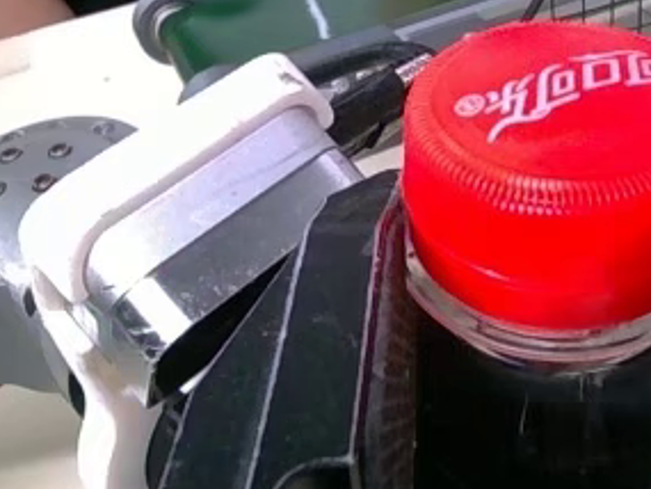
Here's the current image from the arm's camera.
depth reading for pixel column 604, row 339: 7.3 cm
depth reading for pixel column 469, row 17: 39.2 cm
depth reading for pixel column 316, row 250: 7.8 cm
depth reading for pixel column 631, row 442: 8.0 cm
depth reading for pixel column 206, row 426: 6.6 cm
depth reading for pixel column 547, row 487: 8.3 cm
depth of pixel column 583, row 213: 6.4 cm
